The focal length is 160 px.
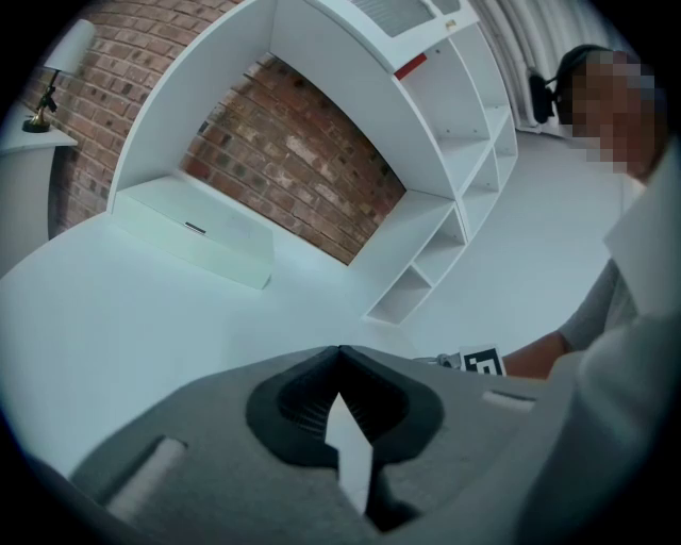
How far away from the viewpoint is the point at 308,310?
0.37 metres

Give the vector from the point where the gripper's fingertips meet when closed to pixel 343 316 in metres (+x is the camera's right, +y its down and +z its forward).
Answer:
(0.001, 0.084, 0.353)

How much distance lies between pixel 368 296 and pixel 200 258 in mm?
488

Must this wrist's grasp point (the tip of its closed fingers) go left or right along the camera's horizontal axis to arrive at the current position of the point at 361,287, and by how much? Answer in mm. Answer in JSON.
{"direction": "right", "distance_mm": 71}

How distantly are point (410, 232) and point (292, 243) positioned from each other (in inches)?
16.33

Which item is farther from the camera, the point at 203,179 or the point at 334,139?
the point at 334,139

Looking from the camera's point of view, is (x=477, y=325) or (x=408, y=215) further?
(x=477, y=325)

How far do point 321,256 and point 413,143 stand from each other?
479 millimetres

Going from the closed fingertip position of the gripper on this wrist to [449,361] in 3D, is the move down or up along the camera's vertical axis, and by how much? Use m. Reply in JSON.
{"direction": "down", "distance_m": 0.090}

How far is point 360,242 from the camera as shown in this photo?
76.1 centimetres

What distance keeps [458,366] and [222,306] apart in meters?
0.37

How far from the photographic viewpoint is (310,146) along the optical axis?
18.18 inches

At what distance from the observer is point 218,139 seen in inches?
13.32

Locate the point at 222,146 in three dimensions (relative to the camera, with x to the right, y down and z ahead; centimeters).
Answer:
(-36.2, -38.3, 35.5)

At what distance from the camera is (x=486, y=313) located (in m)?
0.70

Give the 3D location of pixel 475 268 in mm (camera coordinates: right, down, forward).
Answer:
(838, -10, 827)

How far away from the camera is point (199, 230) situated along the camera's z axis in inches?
8.41

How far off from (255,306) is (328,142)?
0.56m

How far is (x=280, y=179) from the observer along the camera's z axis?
48.6 cm

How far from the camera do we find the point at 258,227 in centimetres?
41.2

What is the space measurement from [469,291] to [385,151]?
0.89 metres

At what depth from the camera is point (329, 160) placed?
1.676 feet

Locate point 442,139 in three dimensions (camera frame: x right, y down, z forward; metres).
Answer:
(0.456, -0.584, 0.528)

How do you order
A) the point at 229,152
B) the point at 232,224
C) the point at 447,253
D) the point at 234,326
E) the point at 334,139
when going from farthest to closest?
the point at 447,253 → the point at 334,139 → the point at 229,152 → the point at 232,224 → the point at 234,326

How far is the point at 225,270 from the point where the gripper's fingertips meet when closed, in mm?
267

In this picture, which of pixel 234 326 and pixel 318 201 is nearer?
pixel 234 326

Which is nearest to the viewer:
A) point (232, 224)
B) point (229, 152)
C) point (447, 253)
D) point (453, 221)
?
point (232, 224)
